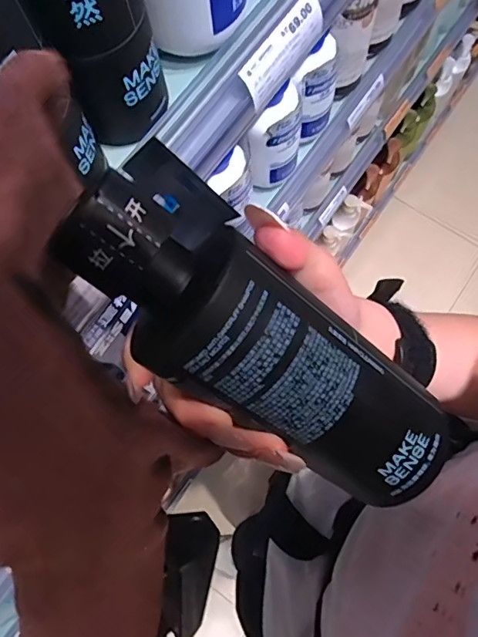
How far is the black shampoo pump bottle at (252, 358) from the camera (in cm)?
20.3
